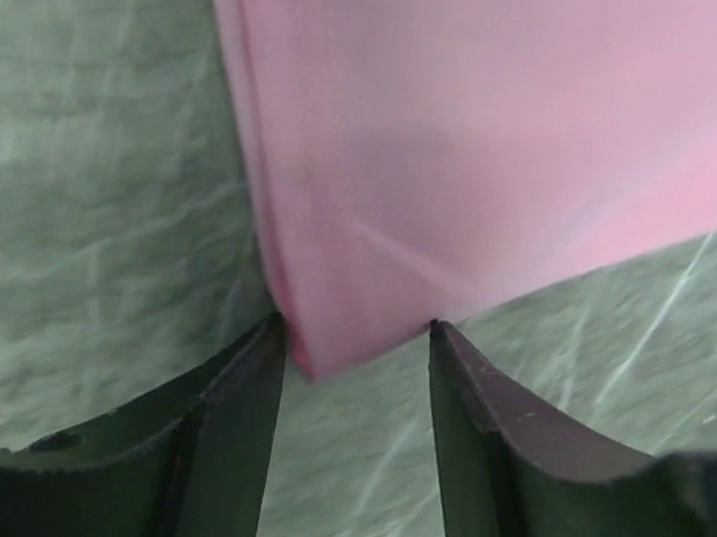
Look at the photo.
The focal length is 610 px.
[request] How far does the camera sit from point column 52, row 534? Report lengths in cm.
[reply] Somewhere near 5.4 centimetres.
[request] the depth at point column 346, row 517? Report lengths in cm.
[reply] About 20.0 centimetres from the camera.
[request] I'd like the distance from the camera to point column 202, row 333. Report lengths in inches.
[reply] About 5.7 inches.
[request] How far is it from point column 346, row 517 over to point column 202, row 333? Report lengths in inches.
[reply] 3.6 inches
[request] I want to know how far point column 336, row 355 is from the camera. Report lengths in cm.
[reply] 16.2 centimetres, roughly.
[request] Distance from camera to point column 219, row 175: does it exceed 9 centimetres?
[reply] yes
